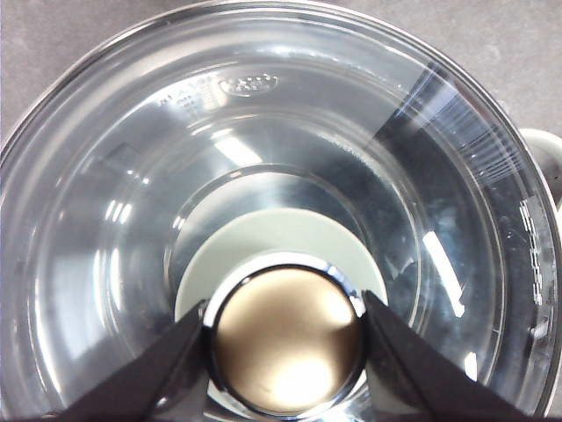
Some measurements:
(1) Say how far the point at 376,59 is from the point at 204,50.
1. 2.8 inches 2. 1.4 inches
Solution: 1
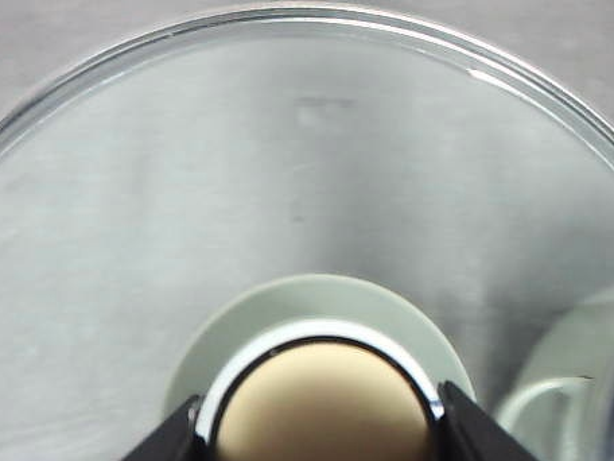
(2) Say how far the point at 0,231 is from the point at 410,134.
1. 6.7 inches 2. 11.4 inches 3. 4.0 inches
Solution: 2
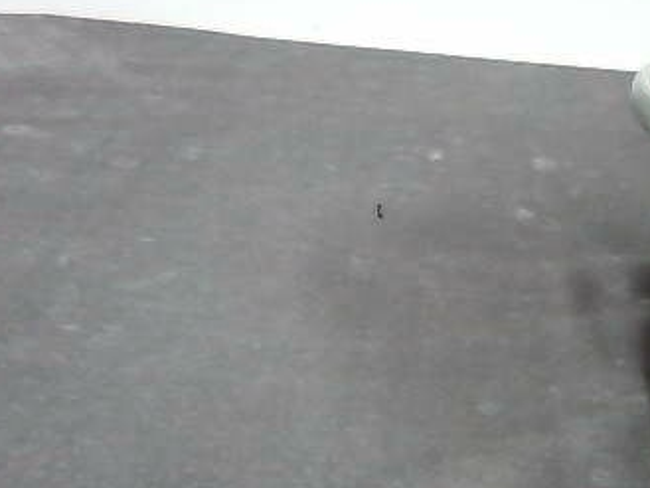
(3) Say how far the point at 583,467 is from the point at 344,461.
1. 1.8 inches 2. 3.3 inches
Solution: 2
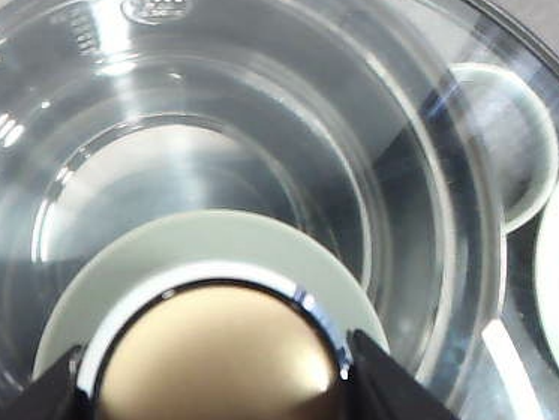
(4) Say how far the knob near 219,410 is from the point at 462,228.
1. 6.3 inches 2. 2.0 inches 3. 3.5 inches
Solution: 1
